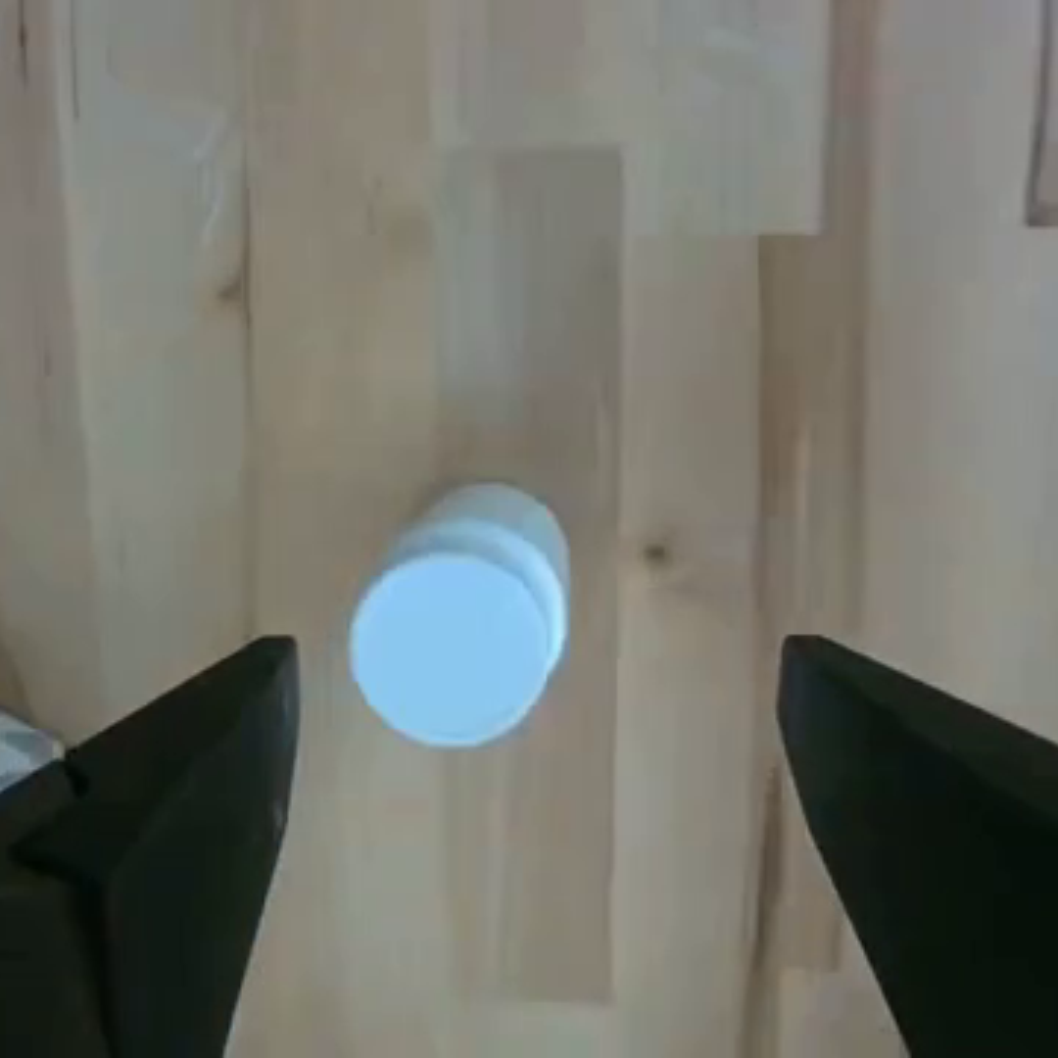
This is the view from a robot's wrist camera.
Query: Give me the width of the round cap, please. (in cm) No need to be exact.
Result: 3 centimeters.
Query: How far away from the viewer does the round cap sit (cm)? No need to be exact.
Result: 17 centimeters.
